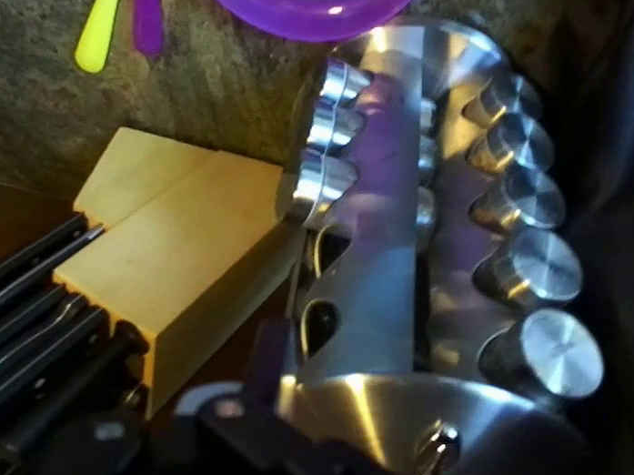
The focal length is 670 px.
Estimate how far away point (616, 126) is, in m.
0.447
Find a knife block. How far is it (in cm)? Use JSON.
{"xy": [178, 230], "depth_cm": 51.9}
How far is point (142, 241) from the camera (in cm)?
50.2
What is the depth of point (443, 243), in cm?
39.0
